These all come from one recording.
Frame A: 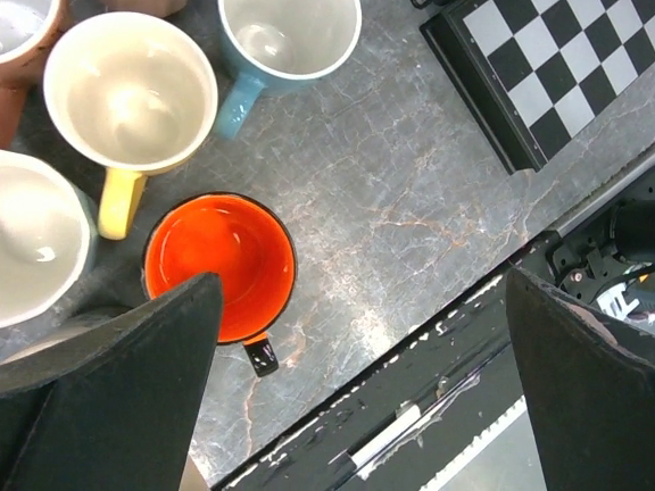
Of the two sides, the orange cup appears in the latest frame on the left.
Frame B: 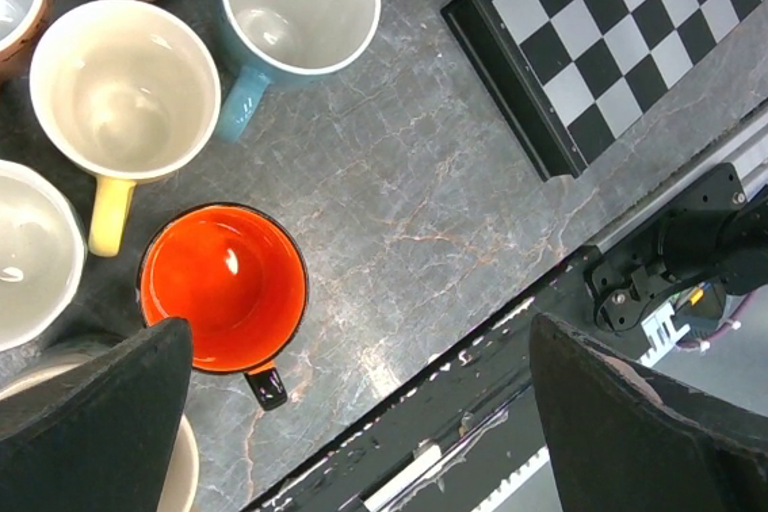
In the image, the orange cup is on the left.
